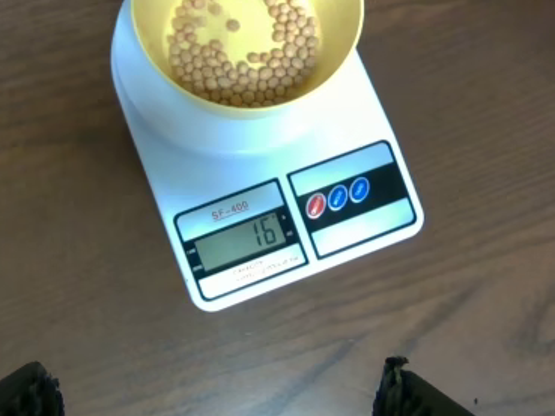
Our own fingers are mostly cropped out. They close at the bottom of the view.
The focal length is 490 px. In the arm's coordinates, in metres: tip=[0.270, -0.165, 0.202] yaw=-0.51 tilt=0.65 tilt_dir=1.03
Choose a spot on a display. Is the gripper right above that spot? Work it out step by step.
Display: pixel (253, 235)
Spot straight below the gripper: (211, 346)
Error right in the picture ≈ 0.025 m
Error up in the picture ≈ 0.067 m
Picture right, in the arm's axes = (cos(yaw), sin(yaw)) = (cos(-0.51), sin(-0.51)) = (0.873, -0.488)
Picture up, in the arm's axes = (-sin(yaw), cos(yaw)) = (0.488, 0.873)
Move = error right · picture right + error up · picture up = 0.025 · (0.873, -0.488) + 0.067 · (0.488, 0.873) = (0.055, 0.046) m
Target = tip + move = (0.270, -0.165) + (0.055, 0.046) = (0.325, -0.119) m
Distance to move = √(0.055² + 0.046²) = 0.072 m
Lined up (within 0.02 m)? 0.072 ≥ 0.02, so no
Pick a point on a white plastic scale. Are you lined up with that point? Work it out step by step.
White plastic scale: pixel (283, 188)
Spot straight below the gripper: (211, 346)
Error right in the picture ≈ 0.043 m
Error up in the picture ≈ 0.094 m
Picture right, in the arm's axes = (cos(yaw), sin(yaw)) = (cos(-0.51), sin(-0.51)) = (0.873, -0.488)
Picture up, in the arm's axes = (-sin(yaw), cos(yaw)) = (0.488, 0.873)
Move = error right · picture right + error up · picture up = 0.043 · (0.873, -0.488) + 0.094 · (0.488, 0.873) = (0.083, 0.061) m
Target = tip + move = (0.270, -0.165) + (0.083, 0.061) = (0.353, -0.104) m
Distance to move = √(0.083² + 0.061²) = 0.103 m
Lined up (within 0.02 m)? 0.103 ≥ 0.02, so no
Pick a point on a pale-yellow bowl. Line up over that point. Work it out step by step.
Pale-yellow bowl: pixel (336, 5)
Spot straight below the gripper: (211, 346)
Error right in the picture ≈ 0.067 m
Error up in the picture ≈ 0.186 m
Picture right, in the arm's axes = (cos(yaw), sin(yaw)) = (cos(-0.51), sin(-0.51)) = (0.873, -0.488)
Picture up, in the arm's axes = (-sin(yaw), cos(yaw)) = (0.488, 0.873)
Move = error right · picture right + error up · picture up = 0.067 · (0.873, -0.488) + 0.186 · (0.488, 0.873) = (0.149, 0.130) m
Target = tip + move = (0.270, -0.165) + (0.149, 0.130) = (0.419, -0.035) m
Distance to move = √(0.149² + 0.130²) = 0.198 m
Already lined up (within 0.02 m)? 0.198 ≥ 0.02, so no
